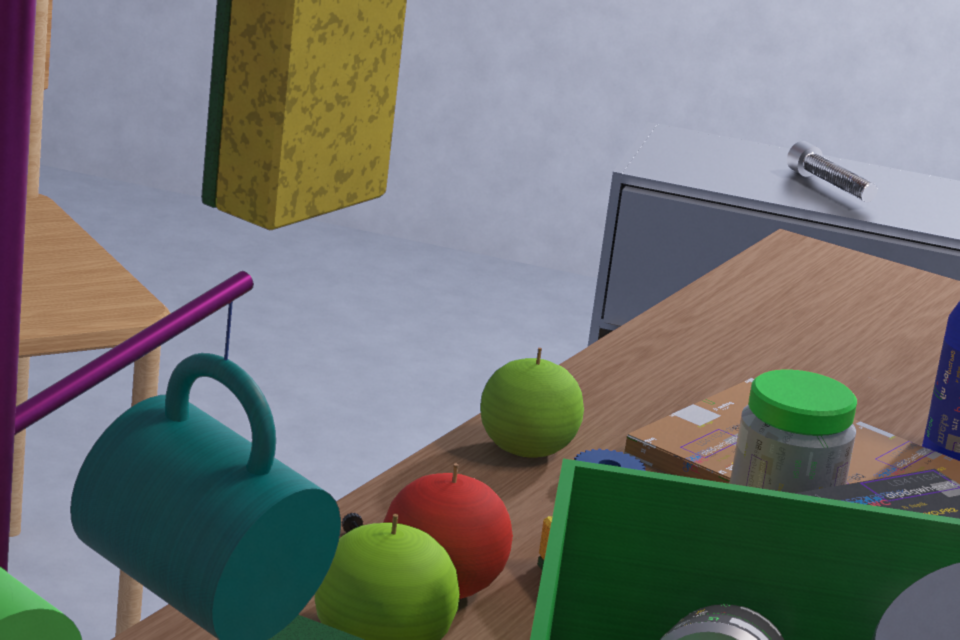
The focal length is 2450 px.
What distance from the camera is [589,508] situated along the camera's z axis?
120.0 centimetres

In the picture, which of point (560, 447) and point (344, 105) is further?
point (560, 447)

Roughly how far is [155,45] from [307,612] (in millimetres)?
3133

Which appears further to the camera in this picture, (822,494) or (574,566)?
(822,494)

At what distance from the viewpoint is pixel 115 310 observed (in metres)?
2.67

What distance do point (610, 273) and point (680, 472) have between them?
0.91 m

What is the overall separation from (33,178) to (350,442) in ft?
2.44

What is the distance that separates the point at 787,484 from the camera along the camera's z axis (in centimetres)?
134.1

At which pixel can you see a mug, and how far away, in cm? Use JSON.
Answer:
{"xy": [207, 508], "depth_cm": 98.0}

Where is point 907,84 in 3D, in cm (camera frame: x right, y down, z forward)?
(69.4, -38.2, 398.6)

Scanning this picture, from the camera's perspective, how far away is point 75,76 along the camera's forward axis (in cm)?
436.3

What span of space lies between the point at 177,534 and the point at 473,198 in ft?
10.76

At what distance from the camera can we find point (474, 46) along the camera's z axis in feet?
13.63

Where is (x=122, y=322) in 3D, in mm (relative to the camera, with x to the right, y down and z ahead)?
(-385, 3, 2646)

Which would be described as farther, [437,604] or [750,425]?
[750,425]

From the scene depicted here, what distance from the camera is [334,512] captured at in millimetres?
1015

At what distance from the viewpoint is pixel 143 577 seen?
3.292 feet

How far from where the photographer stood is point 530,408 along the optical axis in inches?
56.87
